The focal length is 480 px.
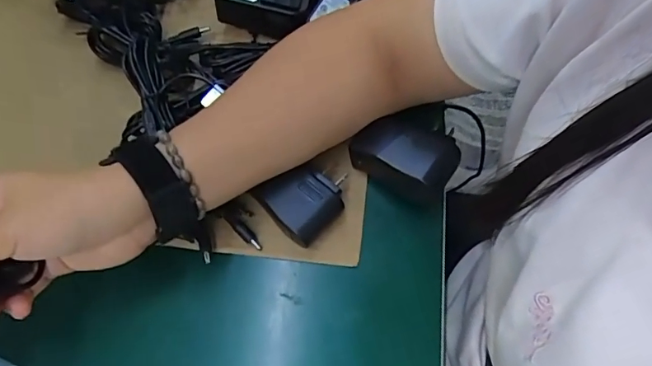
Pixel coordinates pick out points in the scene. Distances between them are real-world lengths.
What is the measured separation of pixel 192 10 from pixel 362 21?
7.35 inches

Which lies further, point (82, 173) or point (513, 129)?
point (513, 129)

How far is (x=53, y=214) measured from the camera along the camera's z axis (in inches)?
9.56

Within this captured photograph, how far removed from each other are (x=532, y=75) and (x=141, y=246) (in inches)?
9.48

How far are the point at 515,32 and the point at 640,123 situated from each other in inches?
3.32

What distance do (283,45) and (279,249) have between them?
142mm

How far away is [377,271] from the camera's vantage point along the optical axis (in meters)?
0.377

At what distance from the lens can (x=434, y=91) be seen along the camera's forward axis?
339mm

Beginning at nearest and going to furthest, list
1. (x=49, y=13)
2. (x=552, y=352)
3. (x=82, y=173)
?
(x=552, y=352), (x=82, y=173), (x=49, y=13)

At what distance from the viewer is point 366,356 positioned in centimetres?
37.2

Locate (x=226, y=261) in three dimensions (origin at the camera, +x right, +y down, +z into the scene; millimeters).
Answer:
(-74, 58, 354)

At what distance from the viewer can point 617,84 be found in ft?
0.672

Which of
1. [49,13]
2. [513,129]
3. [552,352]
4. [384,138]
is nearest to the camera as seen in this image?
[552,352]

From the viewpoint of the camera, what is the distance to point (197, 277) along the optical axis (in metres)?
0.351

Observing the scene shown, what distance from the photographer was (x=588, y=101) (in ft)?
0.707

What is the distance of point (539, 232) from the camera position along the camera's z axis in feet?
0.802

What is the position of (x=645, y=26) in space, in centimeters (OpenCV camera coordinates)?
(13.0, -6.3, 19.5)

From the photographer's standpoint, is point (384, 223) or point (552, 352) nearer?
point (552, 352)

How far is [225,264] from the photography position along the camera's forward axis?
35.5cm

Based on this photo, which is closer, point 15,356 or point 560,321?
point 560,321

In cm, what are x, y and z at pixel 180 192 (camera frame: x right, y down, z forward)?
(-8.2, 0.5, 26.9)

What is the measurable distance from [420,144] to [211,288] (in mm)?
185

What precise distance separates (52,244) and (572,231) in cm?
26.0
